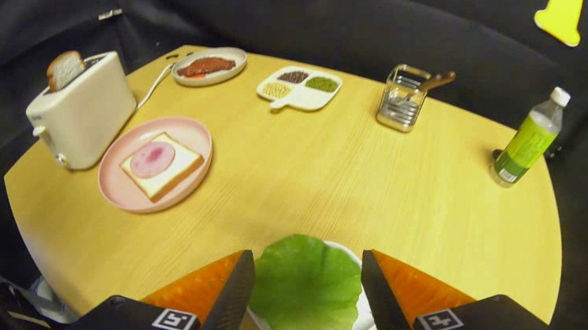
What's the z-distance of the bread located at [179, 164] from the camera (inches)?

13.8

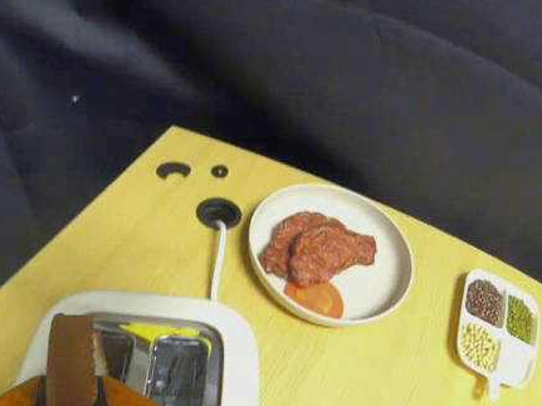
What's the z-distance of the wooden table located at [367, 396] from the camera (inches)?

14.1

